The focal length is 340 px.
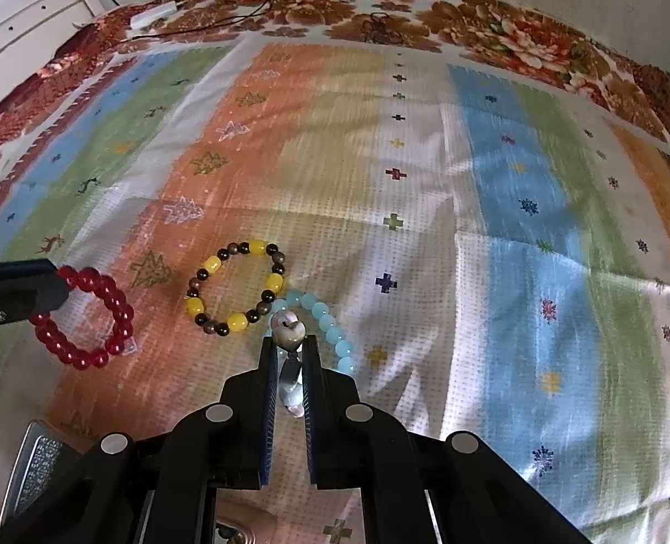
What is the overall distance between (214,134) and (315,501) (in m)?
0.374

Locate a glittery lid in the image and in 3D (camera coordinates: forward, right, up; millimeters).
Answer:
[37,464], at (109, -160, -111)

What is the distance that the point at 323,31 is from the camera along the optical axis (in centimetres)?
54.4

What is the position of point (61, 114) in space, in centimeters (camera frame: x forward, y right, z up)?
(42.0, -49.1, 29.4)

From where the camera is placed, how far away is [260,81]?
42.1 centimetres

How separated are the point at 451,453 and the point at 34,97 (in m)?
0.938

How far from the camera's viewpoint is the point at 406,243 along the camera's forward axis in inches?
10.55

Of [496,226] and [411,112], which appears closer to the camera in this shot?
[496,226]

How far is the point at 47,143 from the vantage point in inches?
14.56

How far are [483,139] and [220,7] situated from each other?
2.409 feet

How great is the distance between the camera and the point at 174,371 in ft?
0.686

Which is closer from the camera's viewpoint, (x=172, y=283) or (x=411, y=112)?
(x=172, y=283)

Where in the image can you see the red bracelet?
(98,319)

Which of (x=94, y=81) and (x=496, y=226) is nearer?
(x=496, y=226)

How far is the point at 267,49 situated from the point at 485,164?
418 mm

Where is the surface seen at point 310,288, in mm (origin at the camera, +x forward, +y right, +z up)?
(248, -18, -12)

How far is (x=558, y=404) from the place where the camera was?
0.197m

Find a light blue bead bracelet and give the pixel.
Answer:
(328, 327)

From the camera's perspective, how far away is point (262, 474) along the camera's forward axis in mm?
66

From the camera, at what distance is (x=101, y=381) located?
195 mm

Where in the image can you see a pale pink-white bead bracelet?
[288,332]
